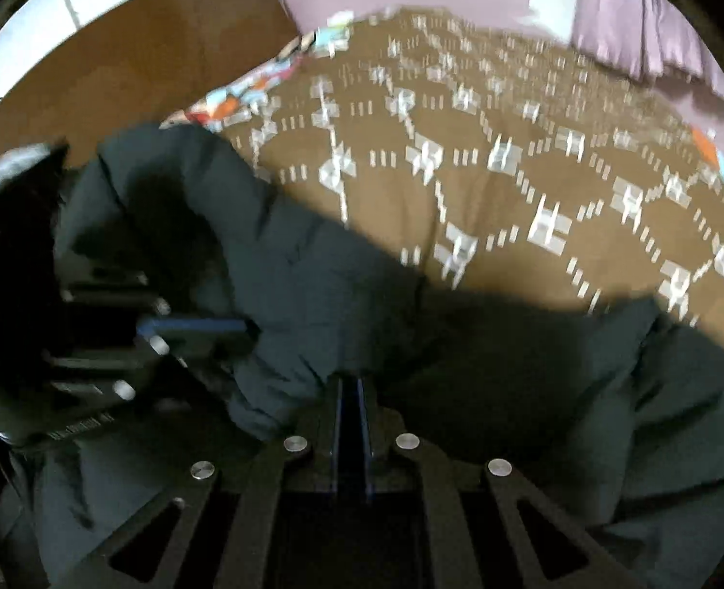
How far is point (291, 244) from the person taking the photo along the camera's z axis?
15.6 cm

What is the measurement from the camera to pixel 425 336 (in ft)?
0.47

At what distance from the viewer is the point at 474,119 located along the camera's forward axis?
197mm

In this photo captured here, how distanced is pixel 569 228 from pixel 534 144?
80 millimetres

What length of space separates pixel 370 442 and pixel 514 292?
11.4cm

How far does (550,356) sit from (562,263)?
0.06 metres

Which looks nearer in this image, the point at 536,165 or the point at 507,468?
the point at 507,468

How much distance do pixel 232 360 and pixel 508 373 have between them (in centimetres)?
13.6

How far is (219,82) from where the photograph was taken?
0.69 m

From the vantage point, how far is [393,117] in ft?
0.67

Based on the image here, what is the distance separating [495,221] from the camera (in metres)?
0.16

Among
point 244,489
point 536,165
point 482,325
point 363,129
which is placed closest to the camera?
point 244,489

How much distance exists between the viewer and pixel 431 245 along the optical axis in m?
0.17

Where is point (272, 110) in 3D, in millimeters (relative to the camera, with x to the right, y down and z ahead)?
(-86, -183, 245)

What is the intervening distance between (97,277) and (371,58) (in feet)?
1.51

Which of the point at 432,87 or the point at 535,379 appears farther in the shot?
the point at 432,87

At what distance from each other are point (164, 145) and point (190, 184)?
0.04m

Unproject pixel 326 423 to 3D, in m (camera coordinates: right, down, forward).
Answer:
(-0.011, 0.041, 0.087)

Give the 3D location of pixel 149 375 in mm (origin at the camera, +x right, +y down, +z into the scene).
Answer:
(-94, 35, 104)

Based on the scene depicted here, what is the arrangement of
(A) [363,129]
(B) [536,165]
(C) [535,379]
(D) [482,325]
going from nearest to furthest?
(C) [535,379], (D) [482,325], (B) [536,165], (A) [363,129]

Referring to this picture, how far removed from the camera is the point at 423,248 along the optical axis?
0.563 ft

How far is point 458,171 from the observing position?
18.2cm

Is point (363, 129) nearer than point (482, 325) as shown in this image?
No
